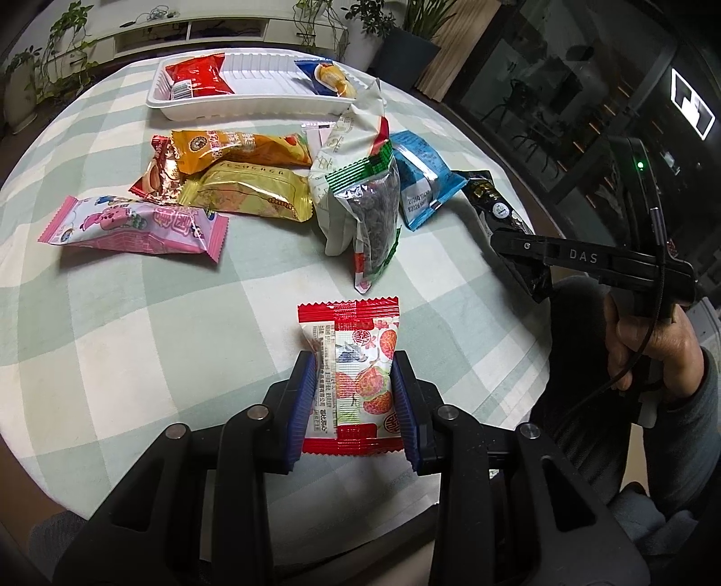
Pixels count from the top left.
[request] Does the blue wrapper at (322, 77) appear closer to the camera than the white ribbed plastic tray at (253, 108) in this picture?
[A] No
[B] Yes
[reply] [A] No
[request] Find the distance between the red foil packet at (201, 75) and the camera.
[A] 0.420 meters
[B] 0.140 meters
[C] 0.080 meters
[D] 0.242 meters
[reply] [D] 0.242 meters
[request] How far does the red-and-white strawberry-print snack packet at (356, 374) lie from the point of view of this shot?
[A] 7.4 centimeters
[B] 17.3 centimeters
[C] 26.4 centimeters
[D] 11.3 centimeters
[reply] [D] 11.3 centimeters
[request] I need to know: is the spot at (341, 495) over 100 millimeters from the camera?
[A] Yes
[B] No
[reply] [A] Yes
